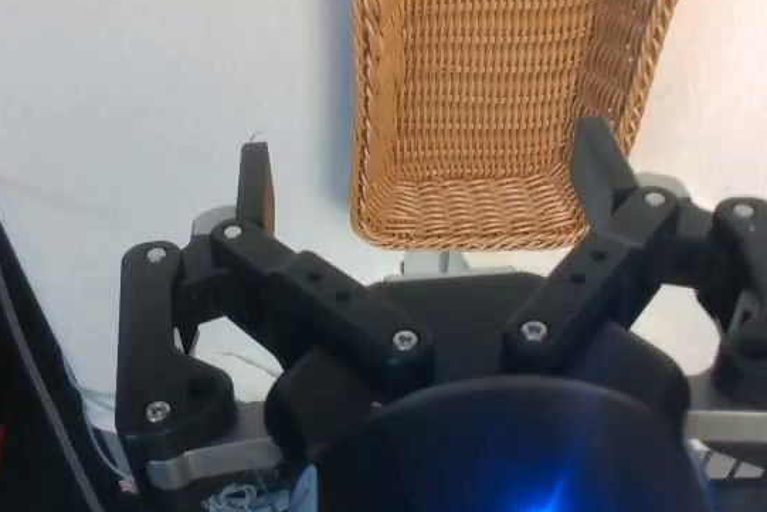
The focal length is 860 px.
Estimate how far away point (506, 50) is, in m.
0.594
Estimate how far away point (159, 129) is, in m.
0.665
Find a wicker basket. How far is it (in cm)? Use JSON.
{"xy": [506, 26], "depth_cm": 58.0}
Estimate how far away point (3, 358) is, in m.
1.363
